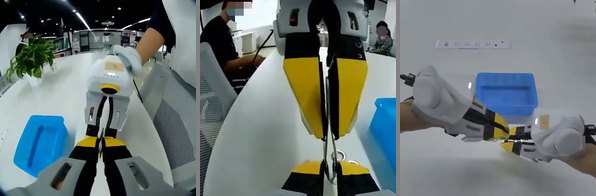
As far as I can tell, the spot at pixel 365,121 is 18.9 centimeters from the camera.
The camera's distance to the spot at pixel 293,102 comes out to 24.3 centimeters.
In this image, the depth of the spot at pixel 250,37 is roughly 351.5 centimeters.
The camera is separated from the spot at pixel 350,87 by 6.5 centimeters.
